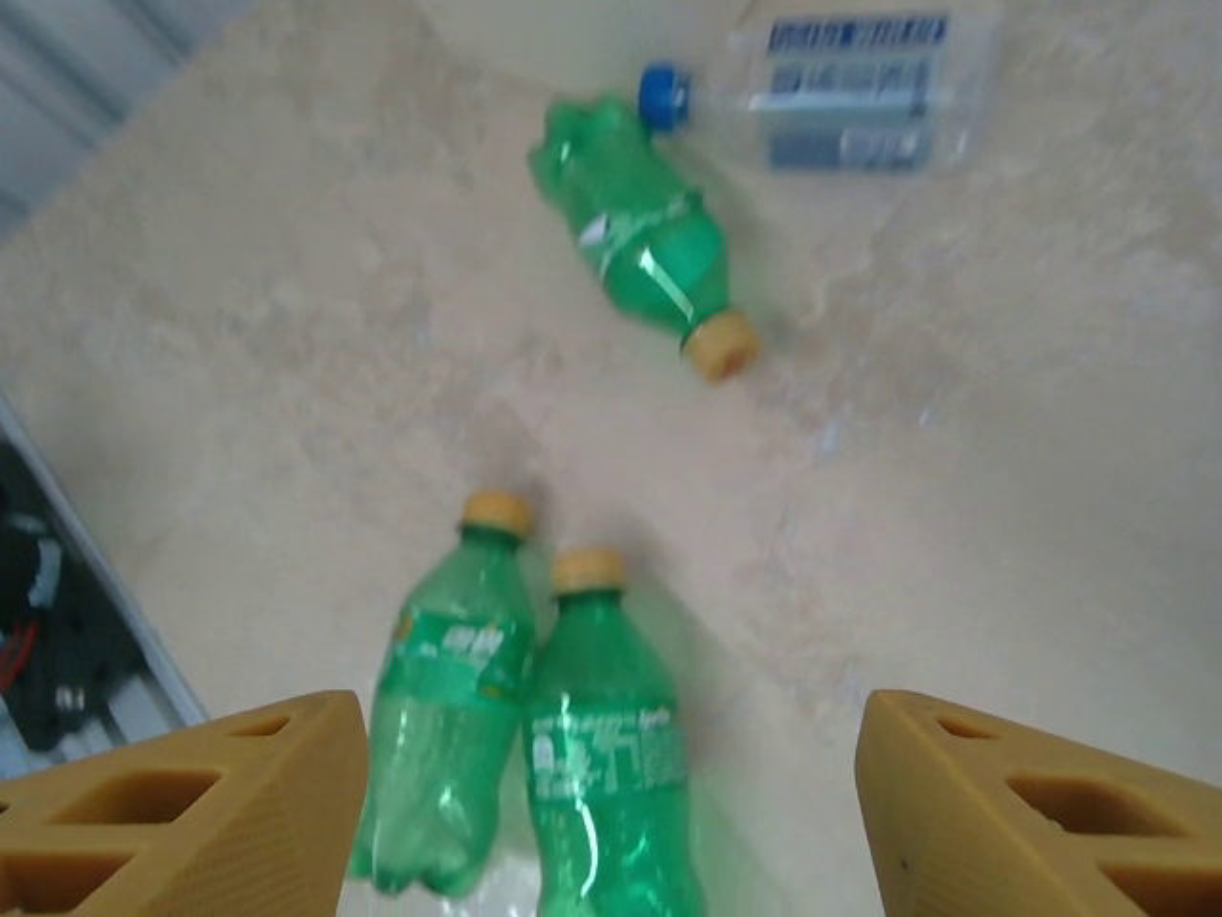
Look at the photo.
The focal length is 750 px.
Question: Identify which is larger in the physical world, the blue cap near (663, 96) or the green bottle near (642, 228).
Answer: green bottle

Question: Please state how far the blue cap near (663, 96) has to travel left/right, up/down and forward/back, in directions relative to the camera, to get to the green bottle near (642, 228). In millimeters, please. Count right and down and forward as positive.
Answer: [-13, 80, -46]

